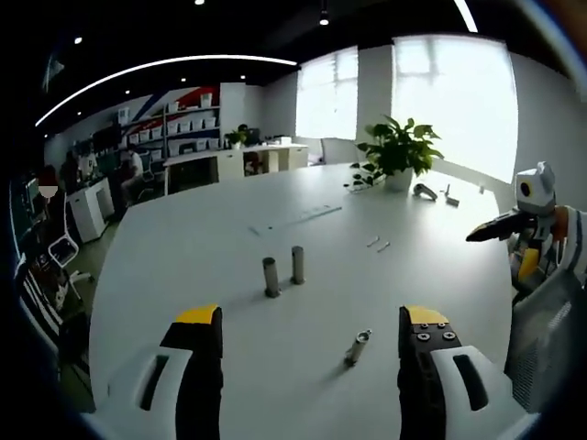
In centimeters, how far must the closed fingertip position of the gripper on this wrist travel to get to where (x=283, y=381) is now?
13.4

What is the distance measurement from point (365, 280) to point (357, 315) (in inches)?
3.31

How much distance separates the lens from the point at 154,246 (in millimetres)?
385

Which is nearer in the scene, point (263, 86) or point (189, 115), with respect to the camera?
point (189, 115)

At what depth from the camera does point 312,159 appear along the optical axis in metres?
3.598

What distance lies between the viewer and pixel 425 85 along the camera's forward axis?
1.666m

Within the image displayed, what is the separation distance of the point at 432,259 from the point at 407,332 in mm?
374

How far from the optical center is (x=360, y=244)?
433 millimetres

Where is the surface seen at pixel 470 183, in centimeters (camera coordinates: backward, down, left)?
(-134.2, -38.8, -157.0)

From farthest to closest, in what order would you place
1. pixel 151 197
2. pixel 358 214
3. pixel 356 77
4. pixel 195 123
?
pixel 195 123, pixel 151 197, pixel 356 77, pixel 358 214

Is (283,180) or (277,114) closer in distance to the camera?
(283,180)

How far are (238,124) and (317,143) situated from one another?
2.384 m

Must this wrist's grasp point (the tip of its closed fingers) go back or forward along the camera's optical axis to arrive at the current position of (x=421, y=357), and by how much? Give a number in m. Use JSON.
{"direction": "back", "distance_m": 0.059}

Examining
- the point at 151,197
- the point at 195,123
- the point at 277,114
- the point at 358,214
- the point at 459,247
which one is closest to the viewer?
the point at 459,247

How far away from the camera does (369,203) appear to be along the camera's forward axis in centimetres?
67.4

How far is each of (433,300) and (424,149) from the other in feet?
2.255

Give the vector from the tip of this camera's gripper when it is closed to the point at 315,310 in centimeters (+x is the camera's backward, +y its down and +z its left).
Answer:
(-15.3, 6.9, -1.0)

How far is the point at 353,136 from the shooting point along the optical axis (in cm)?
294.2

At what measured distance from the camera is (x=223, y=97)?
3867 millimetres

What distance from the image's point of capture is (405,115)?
2060 millimetres

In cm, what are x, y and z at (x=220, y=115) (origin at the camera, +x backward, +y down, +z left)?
(-395.8, -270.1, 215.8)

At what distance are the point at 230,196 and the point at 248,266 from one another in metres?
0.441

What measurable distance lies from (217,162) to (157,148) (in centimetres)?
264.4

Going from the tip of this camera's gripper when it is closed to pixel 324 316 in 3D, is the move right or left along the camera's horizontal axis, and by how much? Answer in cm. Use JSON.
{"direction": "right", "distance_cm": 2.1}

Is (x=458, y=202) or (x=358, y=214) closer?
(x=358, y=214)

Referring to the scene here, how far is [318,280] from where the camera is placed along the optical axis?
328 millimetres

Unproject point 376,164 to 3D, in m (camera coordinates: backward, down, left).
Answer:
(-0.794, -0.264, -0.306)
